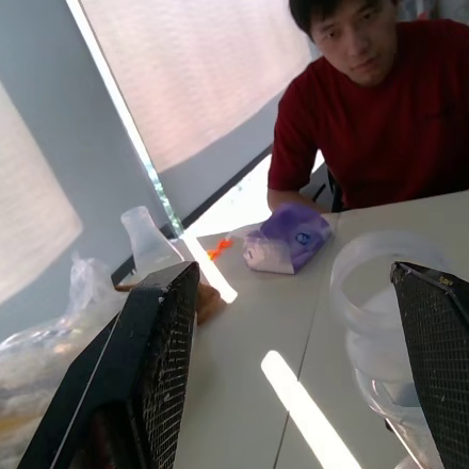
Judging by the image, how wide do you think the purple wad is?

89 mm

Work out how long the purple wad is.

138 mm

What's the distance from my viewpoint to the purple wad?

670 mm

